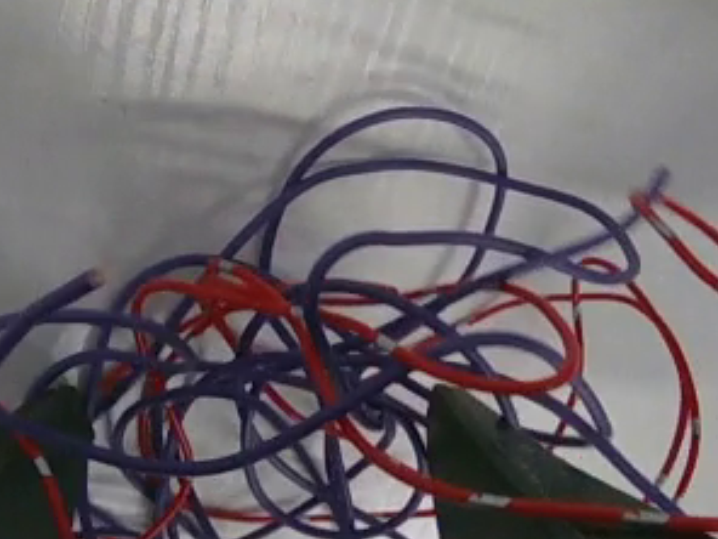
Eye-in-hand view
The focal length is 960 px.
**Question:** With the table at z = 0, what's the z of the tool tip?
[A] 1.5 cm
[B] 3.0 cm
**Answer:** [A] 1.5 cm

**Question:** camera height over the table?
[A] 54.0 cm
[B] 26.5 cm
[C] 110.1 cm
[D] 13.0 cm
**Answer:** [D] 13.0 cm

